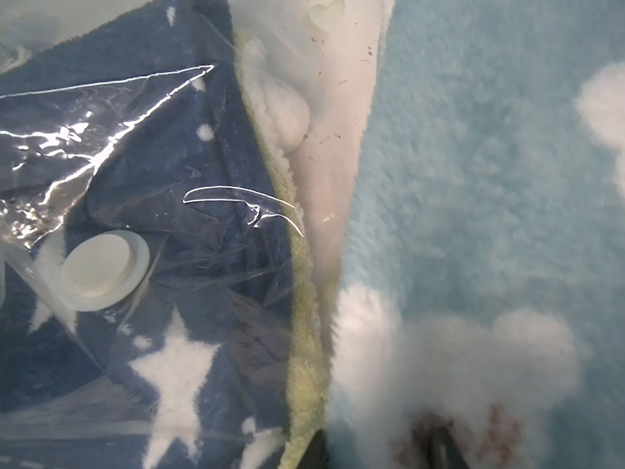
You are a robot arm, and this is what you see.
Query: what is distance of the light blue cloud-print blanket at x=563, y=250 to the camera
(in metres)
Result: Close to 0.084 metres.
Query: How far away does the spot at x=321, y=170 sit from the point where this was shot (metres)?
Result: Estimated at 0.261 metres.
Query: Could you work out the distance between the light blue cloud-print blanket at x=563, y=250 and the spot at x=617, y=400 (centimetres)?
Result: 3.9 centimetres
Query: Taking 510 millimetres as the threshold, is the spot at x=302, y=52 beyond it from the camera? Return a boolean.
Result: false
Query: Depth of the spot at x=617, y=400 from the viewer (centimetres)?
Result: Its depth is about 7.5 centimetres.
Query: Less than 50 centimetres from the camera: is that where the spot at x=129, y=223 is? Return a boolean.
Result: true
